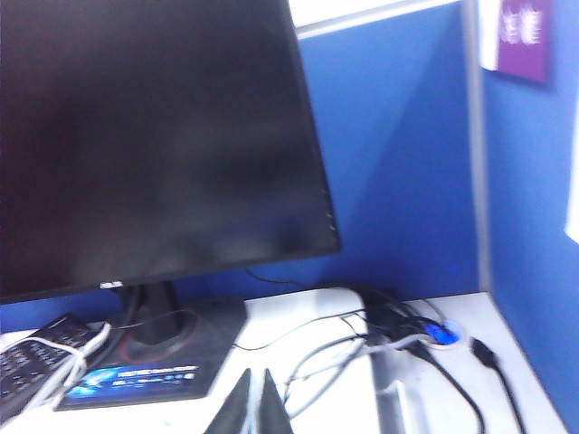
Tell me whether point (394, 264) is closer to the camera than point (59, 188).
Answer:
No
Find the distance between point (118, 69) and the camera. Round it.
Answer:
About 44cm
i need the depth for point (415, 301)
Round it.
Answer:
About 68cm
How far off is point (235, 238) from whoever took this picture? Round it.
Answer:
About 50cm
